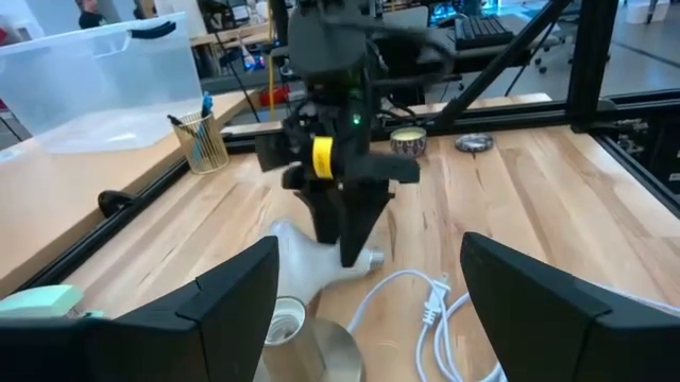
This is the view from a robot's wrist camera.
For the spot at (237, 332) and the spot at (580, 181), whose distance to the camera is larger? Reply in plain English. The spot at (580, 181) is farther.
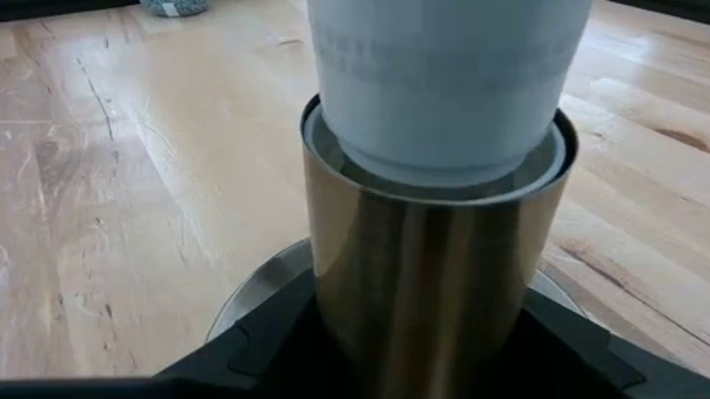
For the spot at (586, 45) and the spot at (658, 316), whose distance to the camera is larger? Reply in plain English. The spot at (586, 45) is farther.
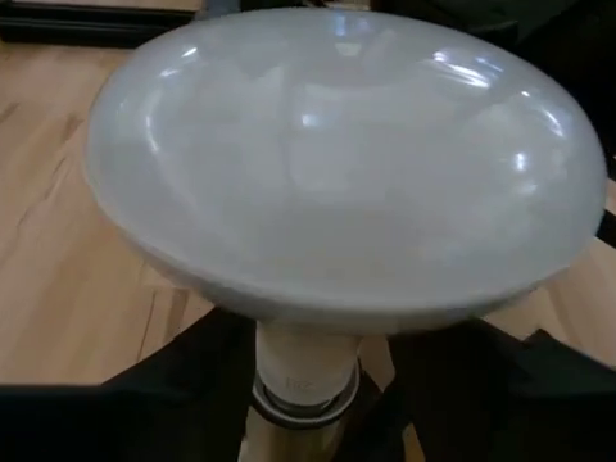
For the spot at (143, 286) and the spot at (548, 385), whose distance to the camera is larger? Reply in plain English. The spot at (143, 286) is farther.
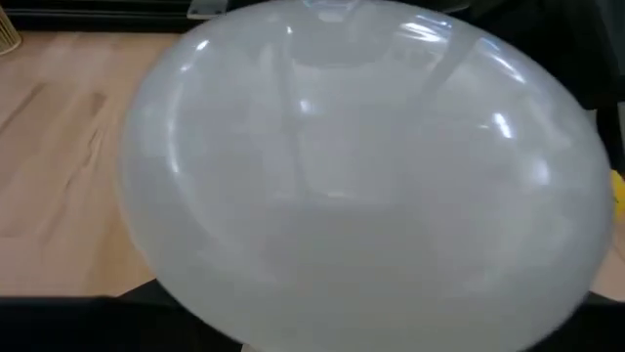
For the spot at (62, 124) and the spot at (21, 220), whose distance to the camera is larger? Reply in plain English. The spot at (62, 124) is farther.
